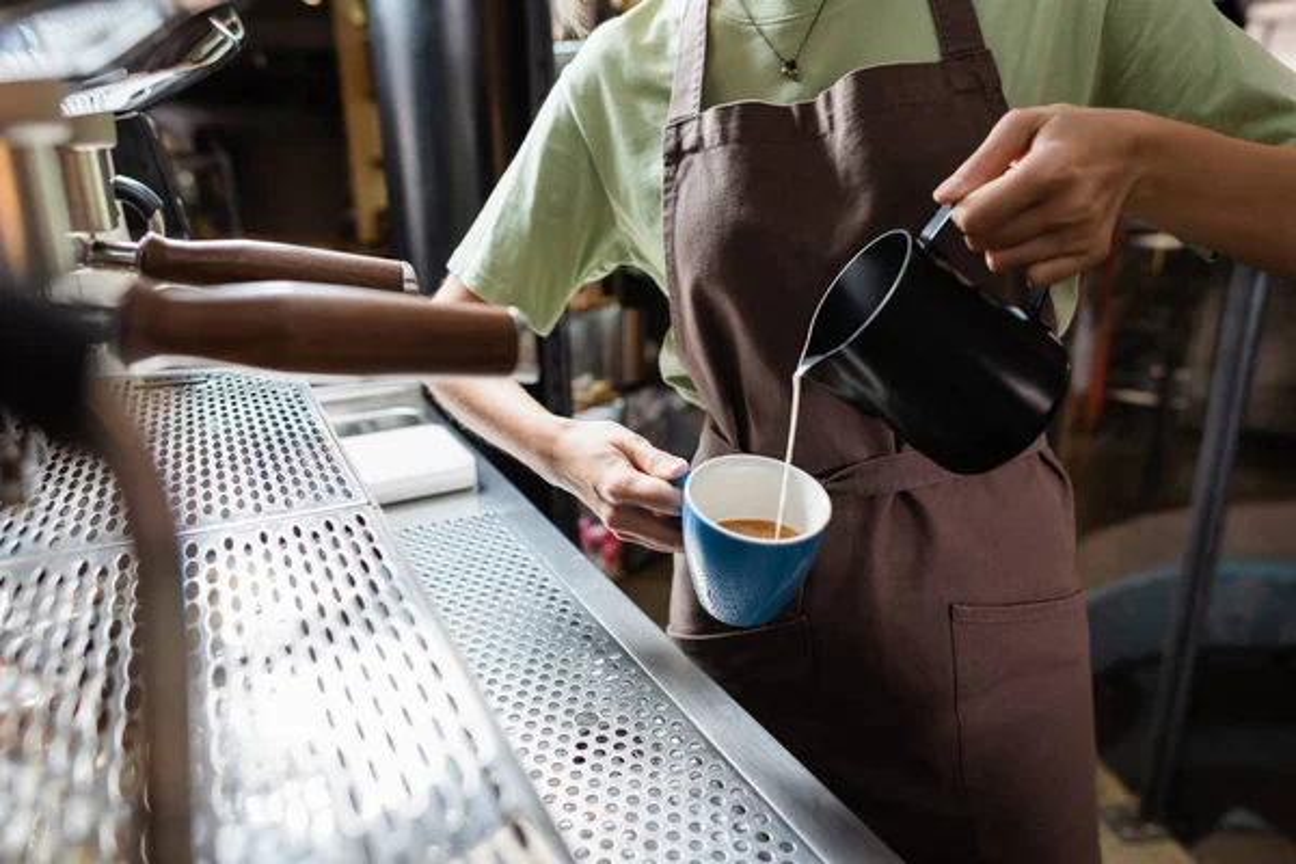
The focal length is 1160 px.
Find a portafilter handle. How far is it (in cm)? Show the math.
Pixel: (322, 329)
Edges: (119, 316), (534, 346)
Size in pixels = sqrt((534 - 119)^2 + (346 - 316)^2) = 416 px
Real size: about 13.5 cm
Depth = focal length * real size / size in pixels = 1160 * 13.5 / 416 = 37.6 cm
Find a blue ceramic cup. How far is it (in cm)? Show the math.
Pixel: (744, 558)
Edges: (741, 625), (757, 456)
Size in pixels = sqrt((757 - 741)^2 + (625 - 456)^2) = 170 px
Real size: about 8.4 cm
Depth = focal length * real size / size in pixels = 1160 * 8.4 / 170 = 57.3 cm
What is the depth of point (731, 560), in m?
0.553
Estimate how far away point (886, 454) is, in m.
0.684
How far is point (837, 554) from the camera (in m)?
0.698
